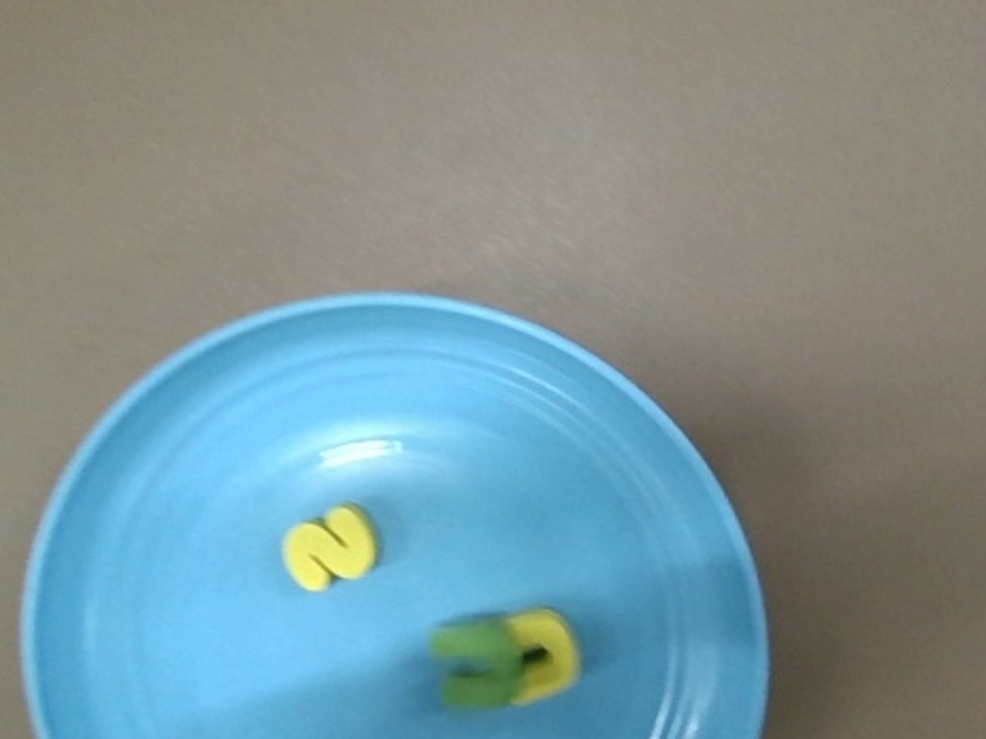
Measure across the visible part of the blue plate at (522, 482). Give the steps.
Actual span ≈ 19.5 cm
Edge pixels: (24, 641), (763, 641)
Span in pixels = 763 - 24 = 739 px
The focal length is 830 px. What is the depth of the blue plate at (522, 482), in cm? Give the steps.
Distance = focal length × actual span / span in pixels = 830 × 19.5 / 739 = 21.9 cm
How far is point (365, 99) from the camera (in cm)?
22.1
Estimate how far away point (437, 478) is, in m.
0.229
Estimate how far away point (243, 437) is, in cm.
22.7
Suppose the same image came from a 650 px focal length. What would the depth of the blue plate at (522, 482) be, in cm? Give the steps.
Distance = focal length × actual span / span in pixels = 650 × 19.5 / 739 = 17.2 cm
